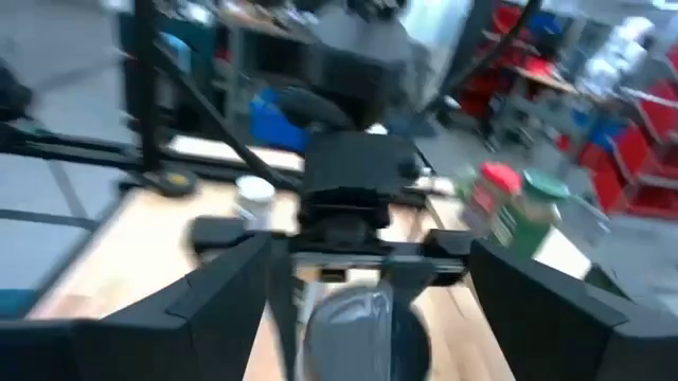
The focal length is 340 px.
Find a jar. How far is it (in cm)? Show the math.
Position in the image: (495, 188)
Edge pixels: (465, 224), (508, 167)
Span in pixels = √((508 - 465)² + (224 - 167)²) = 71 px
Real span ≈ 8.9 cm
Depth = focal length · real span / span in pixels = 340 · 8.9 / 71 = 42.6 cm
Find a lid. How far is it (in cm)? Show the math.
Position in the image: (545, 186)
Edge pixels: (524, 179), (569, 194)
Span in pixels = √((569 - 524)² + (194 - 179)²) = 47 px
Real span ≈ 4.6 cm
Depth = focal length · real span / span in pixels = 340 · 4.6 / 47 = 33.3 cm
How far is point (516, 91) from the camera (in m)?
3.921
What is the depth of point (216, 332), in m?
0.070
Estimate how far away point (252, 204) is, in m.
0.499
